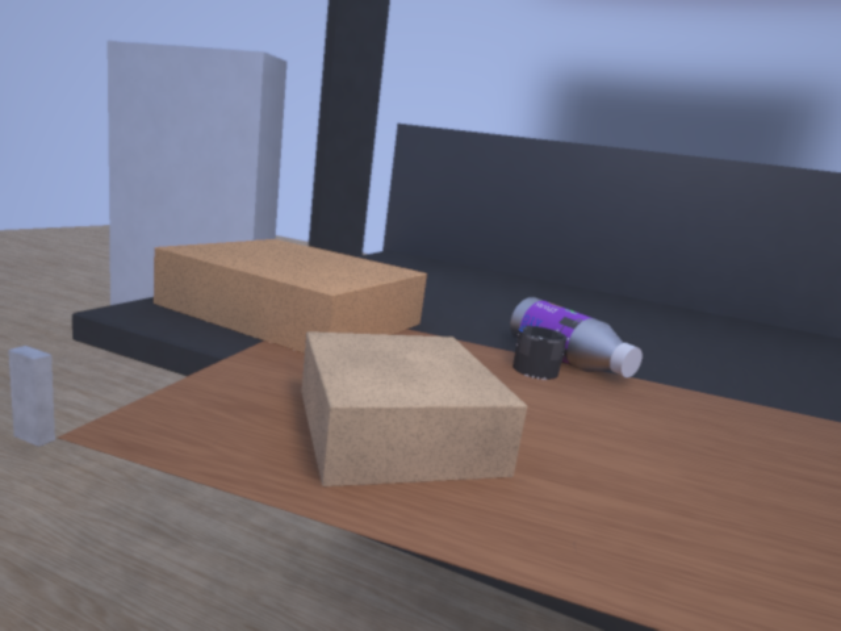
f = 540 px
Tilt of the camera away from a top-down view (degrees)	75 deg
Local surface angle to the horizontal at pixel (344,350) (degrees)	0 deg
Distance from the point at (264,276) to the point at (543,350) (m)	0.268 metres
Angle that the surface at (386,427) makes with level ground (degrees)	90 deg
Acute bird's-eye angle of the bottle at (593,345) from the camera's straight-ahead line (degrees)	36 deg
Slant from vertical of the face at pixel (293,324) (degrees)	0 deg
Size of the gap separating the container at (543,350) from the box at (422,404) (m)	0.104 metres
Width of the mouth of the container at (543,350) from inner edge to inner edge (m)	0.040 metres
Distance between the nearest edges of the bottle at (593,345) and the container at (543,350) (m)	0.010 metres
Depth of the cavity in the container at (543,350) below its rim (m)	0.035 metres
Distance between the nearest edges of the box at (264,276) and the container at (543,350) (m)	0.132 metres
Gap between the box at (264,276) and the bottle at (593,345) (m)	0.104 metres
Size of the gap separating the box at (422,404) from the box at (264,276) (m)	0.067 metres
